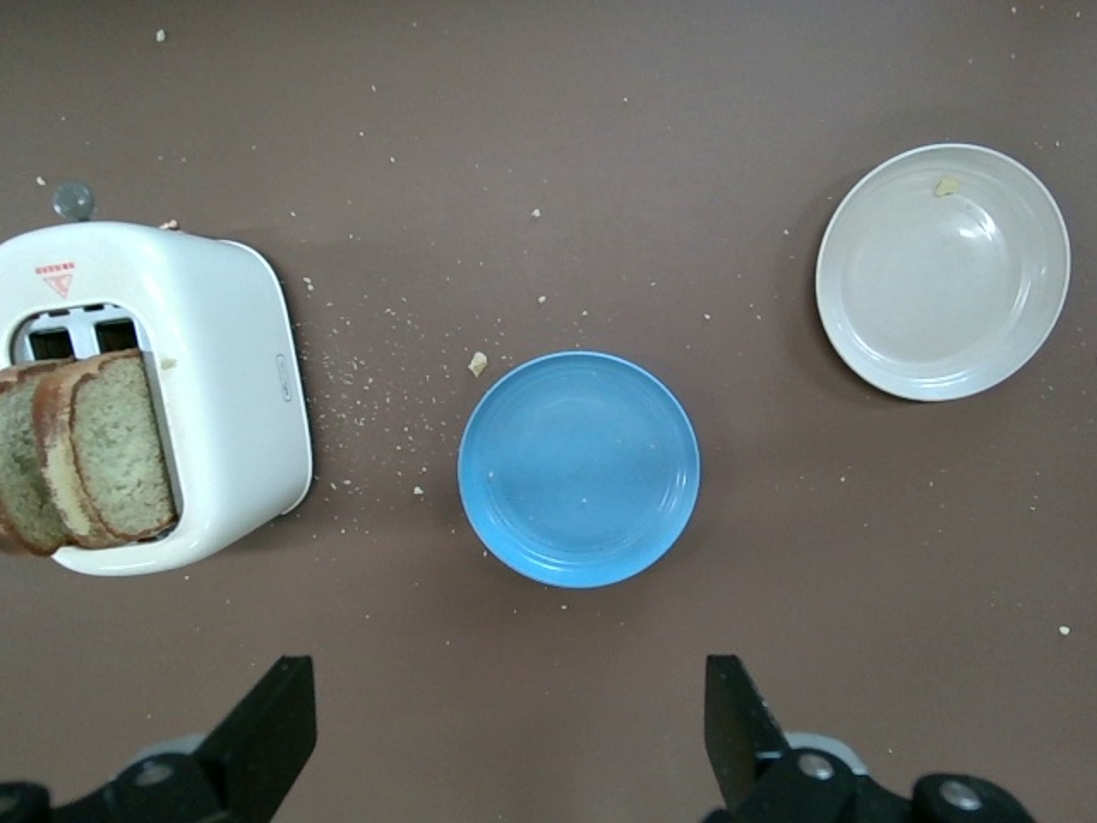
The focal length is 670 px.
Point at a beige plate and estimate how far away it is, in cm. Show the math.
Pixel: (940, 271)
Edges: (942, 144), (942, 400)
Size in the image = 400 - 144 = 256 px
Actual size: about 20.0 cm
Distance from the camera = focal length * actual size / size in the image = 670 * 20.0 / 256 = 52.3 cm
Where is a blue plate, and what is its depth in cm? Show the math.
Pixel: (580, 468)
Edges: (458, 469), (700, 469)
Size in the image = 700 - 458 = 242 px
Actual size: about 19.9 cm
Distance from the camera = focal length * actual size / size in the image = 670 * 19.9 / 242 = 55.1 cm
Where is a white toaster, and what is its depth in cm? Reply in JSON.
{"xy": [225, 393], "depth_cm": 43.3}
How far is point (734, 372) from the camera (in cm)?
55.6
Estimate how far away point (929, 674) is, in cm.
59.1
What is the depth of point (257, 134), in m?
0.536
